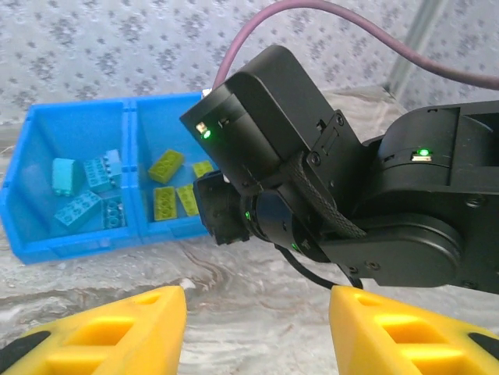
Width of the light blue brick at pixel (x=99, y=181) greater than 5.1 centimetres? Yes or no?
No

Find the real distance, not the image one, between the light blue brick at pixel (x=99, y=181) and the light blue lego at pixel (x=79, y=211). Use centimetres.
Roughly 6.4 centimetres.

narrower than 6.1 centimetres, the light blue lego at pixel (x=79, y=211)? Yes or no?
Yes

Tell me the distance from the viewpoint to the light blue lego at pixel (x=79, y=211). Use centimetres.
The depth is 46.0 centimetres.

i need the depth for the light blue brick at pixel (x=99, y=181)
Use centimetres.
Around 50.3 centimetres.

